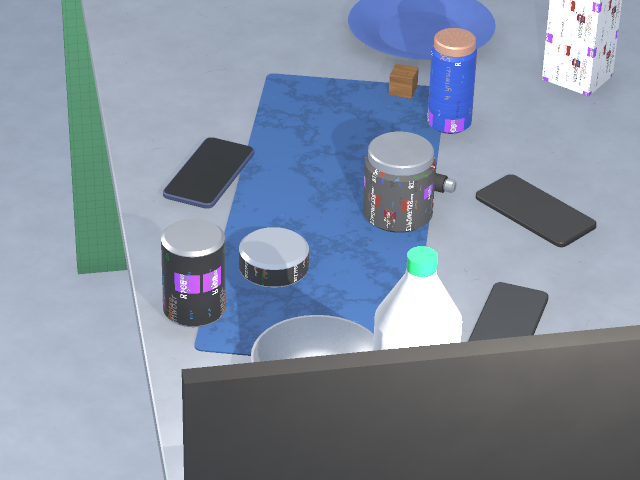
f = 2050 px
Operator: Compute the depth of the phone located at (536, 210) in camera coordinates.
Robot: 2.61 metres from the camera.
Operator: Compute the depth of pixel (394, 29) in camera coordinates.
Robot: 2.98 metres from the camera.
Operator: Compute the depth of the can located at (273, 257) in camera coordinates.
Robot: 2.47 metres from the camera.
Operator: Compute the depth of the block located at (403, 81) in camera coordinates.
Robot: 2.82 metres from the camera.
